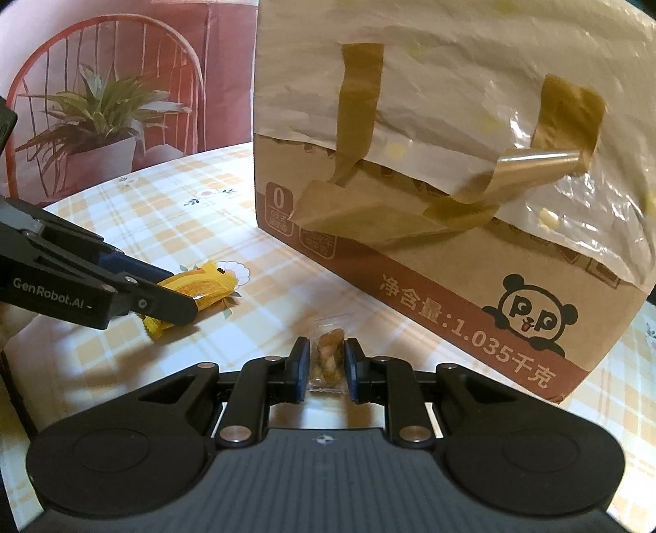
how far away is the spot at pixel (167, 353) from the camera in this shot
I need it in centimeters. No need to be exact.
16 centimeters.
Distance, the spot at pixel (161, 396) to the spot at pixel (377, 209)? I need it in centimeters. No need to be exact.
11 centimeters.
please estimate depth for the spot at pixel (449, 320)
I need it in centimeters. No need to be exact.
17 centimeters.
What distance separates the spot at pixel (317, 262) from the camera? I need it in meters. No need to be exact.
0.24 meters.
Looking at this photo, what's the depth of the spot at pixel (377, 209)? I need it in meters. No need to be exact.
0.13 meters.
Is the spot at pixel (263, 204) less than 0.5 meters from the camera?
Yep.
